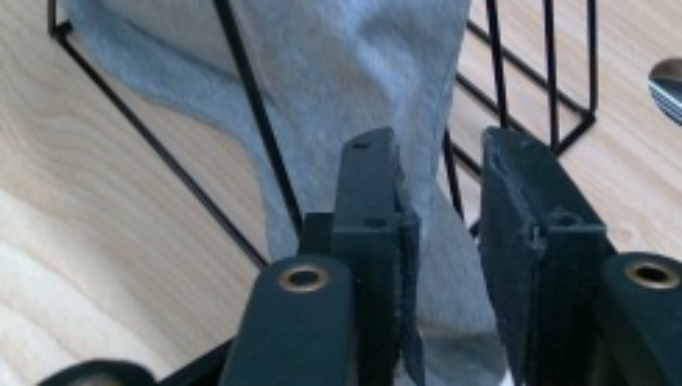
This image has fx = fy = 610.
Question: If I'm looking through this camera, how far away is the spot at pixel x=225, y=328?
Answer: Roughly 219 millimeters.

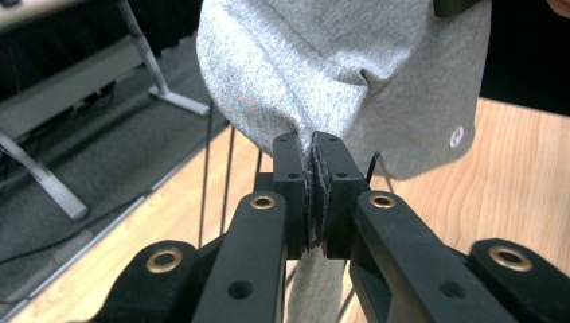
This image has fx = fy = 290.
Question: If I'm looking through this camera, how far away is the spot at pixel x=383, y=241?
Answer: Roughly 62 millimeters.

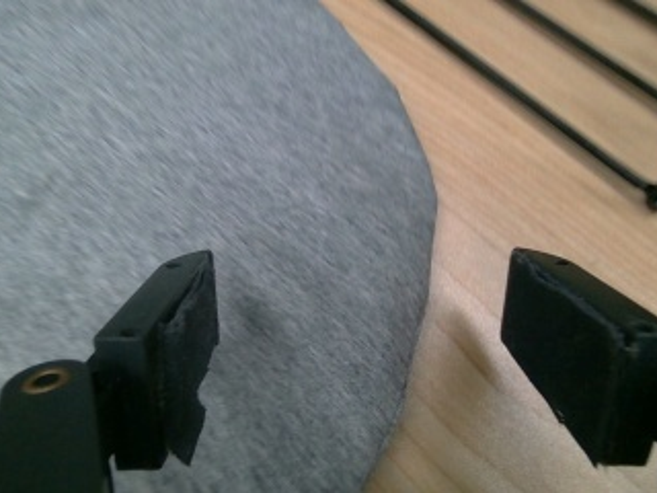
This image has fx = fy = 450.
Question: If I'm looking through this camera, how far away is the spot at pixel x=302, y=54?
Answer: Roughly 142 millimeters.

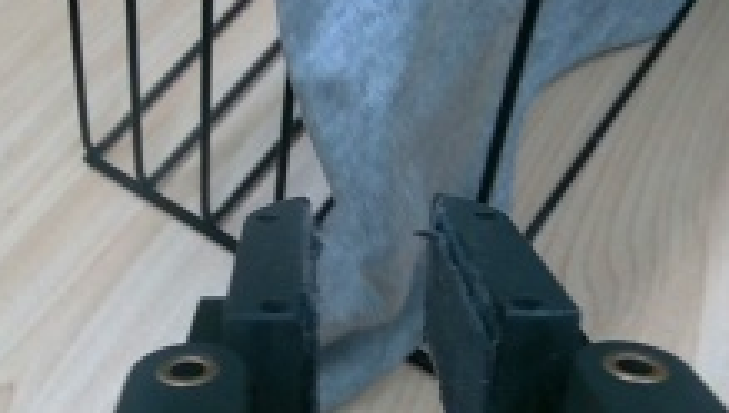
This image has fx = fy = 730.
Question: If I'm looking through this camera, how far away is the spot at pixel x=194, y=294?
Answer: Roughly 236 millimeters.

